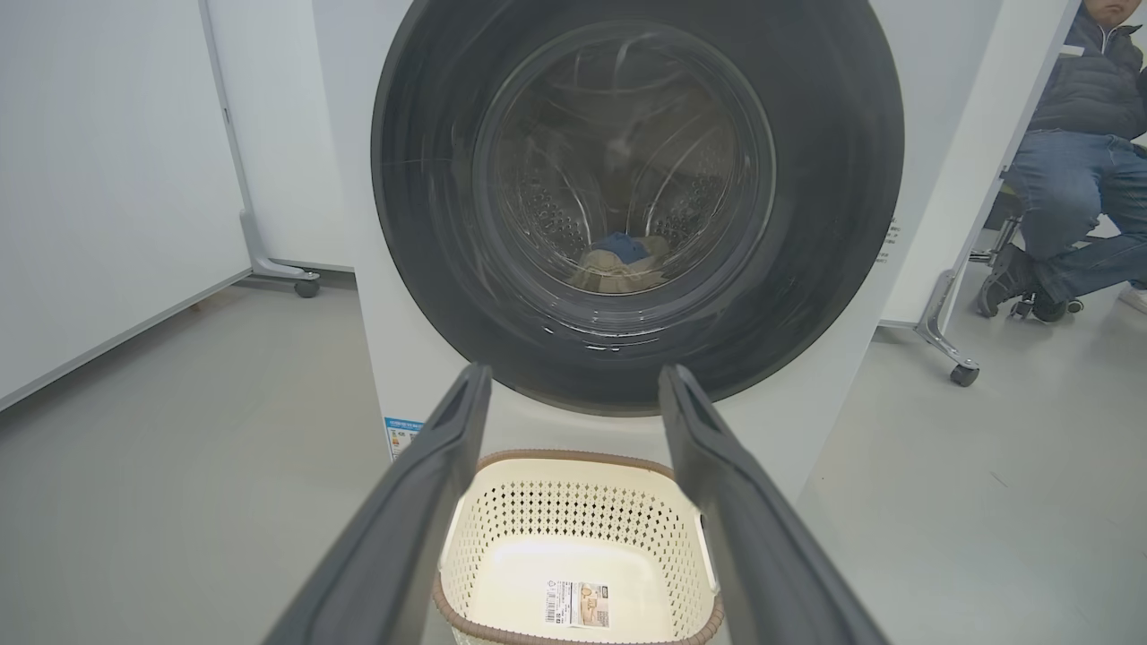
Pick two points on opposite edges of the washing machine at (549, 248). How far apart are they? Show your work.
True size ≈ 57.1 cm
Opposite edges: (352, 248), (906, 248)
Size in pixels = 906 - 352 = 554 px
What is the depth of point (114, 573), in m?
0.51
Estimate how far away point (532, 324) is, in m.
0.49
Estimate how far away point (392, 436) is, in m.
0.61
